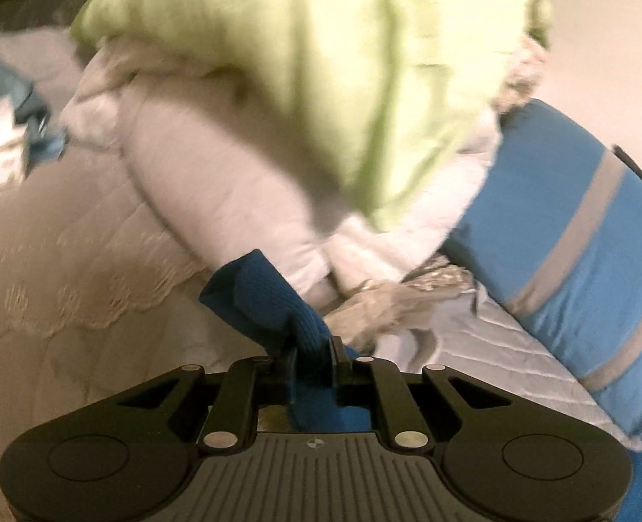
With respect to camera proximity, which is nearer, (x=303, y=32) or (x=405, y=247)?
(x=303, y=32)

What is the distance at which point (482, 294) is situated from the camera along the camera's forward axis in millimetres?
428

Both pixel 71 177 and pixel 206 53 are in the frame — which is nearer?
pixel 206 53

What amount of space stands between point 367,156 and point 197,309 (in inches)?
7.89

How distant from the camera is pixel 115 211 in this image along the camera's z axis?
297 millimetres

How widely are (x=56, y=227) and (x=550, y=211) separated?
0.608 meters

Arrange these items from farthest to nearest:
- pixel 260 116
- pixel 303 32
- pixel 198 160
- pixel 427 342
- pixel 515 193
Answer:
pixel 515 193, pixel 427 342, pixel 198 160, pixel 260 116, pixel 303 32

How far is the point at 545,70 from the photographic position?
0.571 m

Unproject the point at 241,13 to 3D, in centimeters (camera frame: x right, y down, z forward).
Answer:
(-3.9, -12.4, 12.3)

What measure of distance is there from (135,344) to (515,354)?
46.2 cm

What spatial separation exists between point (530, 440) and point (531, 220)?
423 mm

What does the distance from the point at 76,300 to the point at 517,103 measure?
2.133 feet

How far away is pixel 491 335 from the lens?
396 mm

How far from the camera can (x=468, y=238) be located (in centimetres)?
42.9

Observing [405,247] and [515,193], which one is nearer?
[405,247]

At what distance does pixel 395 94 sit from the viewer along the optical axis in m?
0.140

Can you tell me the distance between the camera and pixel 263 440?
2.33 inches

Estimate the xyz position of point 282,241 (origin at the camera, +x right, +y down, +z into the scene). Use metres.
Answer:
(-0.027, -0.014, 0.223)

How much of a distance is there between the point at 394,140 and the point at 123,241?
0.266 meters

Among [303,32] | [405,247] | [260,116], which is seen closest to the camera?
[303,32]

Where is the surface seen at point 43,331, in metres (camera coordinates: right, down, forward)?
(-0.233, 0.057, 0.191)

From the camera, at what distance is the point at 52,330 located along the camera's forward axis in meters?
0.196

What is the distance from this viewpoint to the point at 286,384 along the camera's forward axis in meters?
0.092
